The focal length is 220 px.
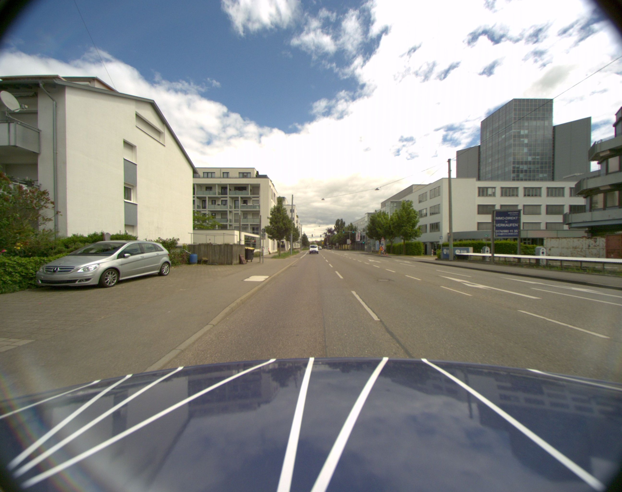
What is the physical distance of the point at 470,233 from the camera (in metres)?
38.7

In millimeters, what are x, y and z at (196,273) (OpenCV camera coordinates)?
(-5930, 1274, 11240)

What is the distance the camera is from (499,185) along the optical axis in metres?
45.4

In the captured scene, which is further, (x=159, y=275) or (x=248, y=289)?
(x=159, y=275)

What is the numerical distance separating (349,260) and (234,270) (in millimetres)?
13056

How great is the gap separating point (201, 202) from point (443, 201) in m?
50.1

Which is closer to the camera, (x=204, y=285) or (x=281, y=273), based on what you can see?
(x=204, y=285)

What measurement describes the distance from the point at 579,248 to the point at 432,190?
28.5m

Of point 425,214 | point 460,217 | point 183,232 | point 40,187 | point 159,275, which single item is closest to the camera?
point 159,275

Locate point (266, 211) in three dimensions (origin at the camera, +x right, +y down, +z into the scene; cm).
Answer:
(-953, -767, 4520)

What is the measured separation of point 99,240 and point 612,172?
42477mm

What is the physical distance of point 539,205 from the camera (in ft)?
153

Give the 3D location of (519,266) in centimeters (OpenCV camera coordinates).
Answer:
(1375, 122, 1449)

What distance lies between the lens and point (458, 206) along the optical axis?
143 feet

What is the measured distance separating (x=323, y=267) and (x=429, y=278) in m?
7.51

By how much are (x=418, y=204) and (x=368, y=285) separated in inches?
2037

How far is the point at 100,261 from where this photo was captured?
7.13m

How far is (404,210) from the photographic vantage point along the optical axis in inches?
1344

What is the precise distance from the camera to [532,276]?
36.7 feet

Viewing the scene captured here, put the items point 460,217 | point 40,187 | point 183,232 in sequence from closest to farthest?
point 40,187 → point 183,232 → point 460,217

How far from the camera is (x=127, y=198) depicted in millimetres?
14756

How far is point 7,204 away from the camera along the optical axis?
653cm

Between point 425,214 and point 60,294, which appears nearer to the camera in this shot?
point 60,294
